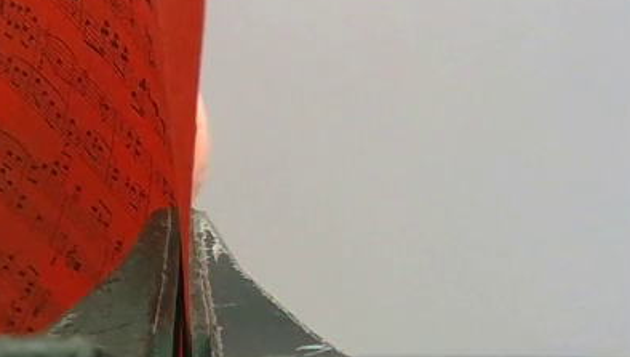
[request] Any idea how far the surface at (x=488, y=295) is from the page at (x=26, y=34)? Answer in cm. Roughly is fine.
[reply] Approximately 50 cm
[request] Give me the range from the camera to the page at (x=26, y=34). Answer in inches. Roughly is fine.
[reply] Approximately 6 in
